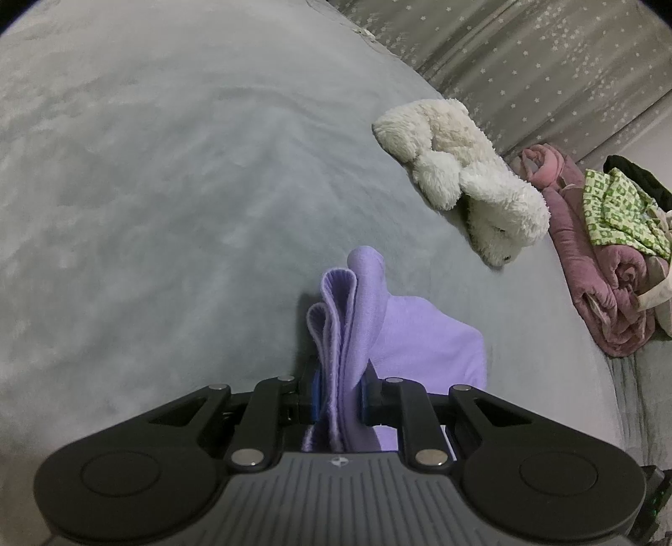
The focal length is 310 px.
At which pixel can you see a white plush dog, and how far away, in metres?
(462, 176), 0.344 metres

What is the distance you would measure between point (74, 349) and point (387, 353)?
15.6cm

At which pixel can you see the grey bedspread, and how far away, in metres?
(168, 189), 0.149 metres

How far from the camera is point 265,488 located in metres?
0.05

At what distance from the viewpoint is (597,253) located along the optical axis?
29.39 inches

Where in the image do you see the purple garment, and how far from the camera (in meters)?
[423, 340], 0.192 meters

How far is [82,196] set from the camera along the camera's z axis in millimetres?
114

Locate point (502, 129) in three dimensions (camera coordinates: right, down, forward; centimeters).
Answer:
(120.3, -118.3, 184.1)

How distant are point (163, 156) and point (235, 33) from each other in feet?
1.02

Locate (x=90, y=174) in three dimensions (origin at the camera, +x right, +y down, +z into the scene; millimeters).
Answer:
(-136, -63, 121)

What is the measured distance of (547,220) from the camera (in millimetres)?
359

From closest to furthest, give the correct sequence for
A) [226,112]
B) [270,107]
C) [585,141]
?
[226,112] → [270,107] → [585,141]

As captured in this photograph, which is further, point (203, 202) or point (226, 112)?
point (226, 112)

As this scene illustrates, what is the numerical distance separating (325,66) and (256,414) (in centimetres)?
51.2

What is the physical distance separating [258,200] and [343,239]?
0.07 meters

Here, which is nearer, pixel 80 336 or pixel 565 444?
pixel 565 444

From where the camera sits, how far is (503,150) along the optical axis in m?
1.95

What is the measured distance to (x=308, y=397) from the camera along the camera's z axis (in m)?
0.10

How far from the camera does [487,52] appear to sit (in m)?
1.46

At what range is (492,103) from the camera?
1735 millimetres
